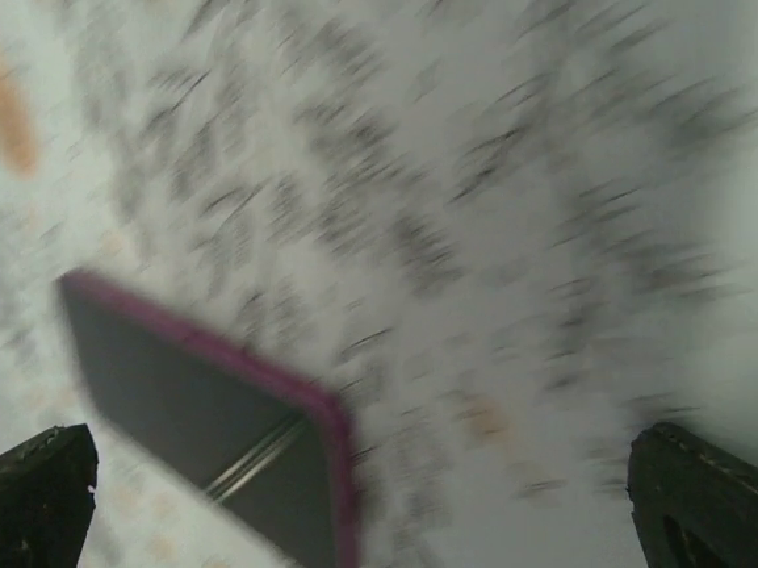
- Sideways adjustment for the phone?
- Measured left/right from the fingertips, the phone sits 0.04 metres left.
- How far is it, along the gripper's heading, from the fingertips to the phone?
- To be level with the phone, the gripper must still advance 0.07 metres.
